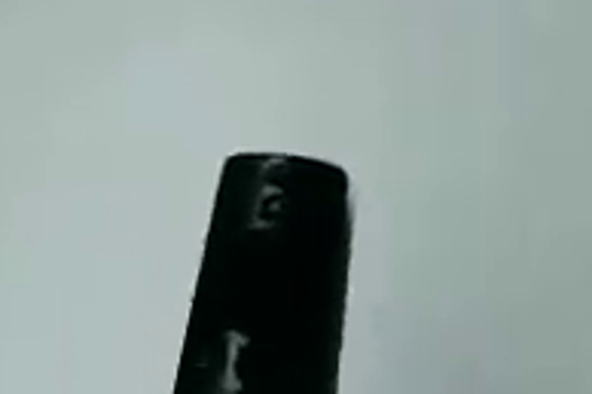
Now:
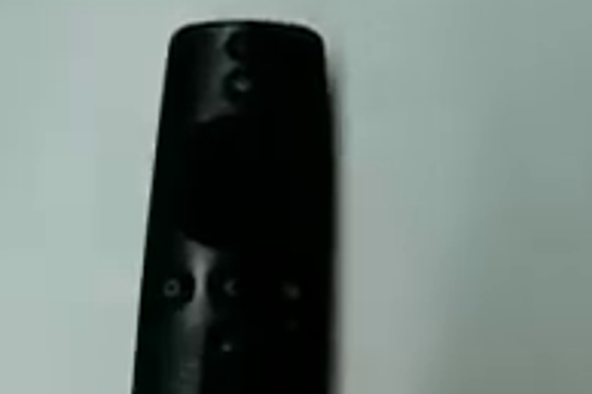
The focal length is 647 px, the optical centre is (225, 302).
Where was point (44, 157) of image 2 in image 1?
out of view
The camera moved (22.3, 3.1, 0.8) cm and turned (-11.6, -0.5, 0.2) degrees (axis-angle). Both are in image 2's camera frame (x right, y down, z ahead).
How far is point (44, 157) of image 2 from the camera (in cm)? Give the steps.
Same point in image 1: out of view, so can't triangulate
Estimated depth: about 16.1 cm
